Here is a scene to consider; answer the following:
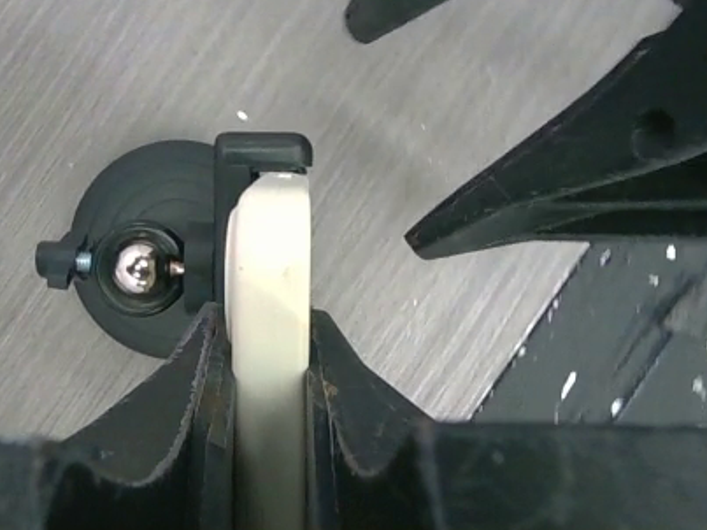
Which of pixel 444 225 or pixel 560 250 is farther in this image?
pixel 560 250

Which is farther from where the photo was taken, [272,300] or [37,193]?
[37,193]

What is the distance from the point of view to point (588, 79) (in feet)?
1.24

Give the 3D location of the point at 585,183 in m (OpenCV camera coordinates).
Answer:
(0.043, -0.015, 0.132)

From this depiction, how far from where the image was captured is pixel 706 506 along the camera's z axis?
3.5cm

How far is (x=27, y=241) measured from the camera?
13.89 inches

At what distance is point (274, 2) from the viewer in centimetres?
36.5

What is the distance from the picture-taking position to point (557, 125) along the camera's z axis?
13.5 centimetres

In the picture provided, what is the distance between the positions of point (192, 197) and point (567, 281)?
20.2cm

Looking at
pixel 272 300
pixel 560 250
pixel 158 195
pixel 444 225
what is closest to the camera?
pixel 272 300

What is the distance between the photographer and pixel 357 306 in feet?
1.20

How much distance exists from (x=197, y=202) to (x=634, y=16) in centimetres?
25.5

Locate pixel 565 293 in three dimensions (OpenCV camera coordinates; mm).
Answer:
(110, 15, 375)

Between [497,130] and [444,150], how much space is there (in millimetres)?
30

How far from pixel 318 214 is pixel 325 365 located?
26.1cm

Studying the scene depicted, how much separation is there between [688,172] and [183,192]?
0.25 m

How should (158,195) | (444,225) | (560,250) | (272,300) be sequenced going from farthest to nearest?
(560,250), (158,195), (444,225), (272,300)

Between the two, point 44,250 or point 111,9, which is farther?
point 111,9

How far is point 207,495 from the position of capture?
7.8cm

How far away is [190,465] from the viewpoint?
0.07 m

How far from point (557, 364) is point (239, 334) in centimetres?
29.8

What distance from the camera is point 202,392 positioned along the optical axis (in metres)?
0.10

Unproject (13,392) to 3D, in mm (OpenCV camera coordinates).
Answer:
(-181, 68, 352)
